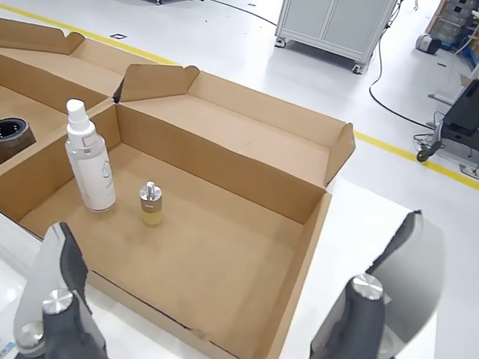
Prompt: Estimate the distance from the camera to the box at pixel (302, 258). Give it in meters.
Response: 0.277

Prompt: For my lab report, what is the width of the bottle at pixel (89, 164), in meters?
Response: 0.041

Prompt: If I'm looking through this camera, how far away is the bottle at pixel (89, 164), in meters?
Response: 0.300

